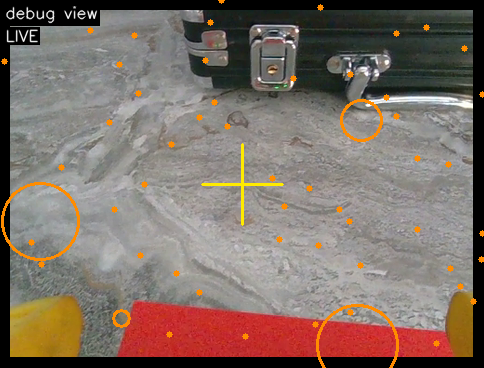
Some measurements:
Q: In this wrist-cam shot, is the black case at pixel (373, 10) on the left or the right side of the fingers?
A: Right.
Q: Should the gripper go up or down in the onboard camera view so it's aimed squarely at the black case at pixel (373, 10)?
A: Up.
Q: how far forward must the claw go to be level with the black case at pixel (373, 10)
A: 14.1 cm.
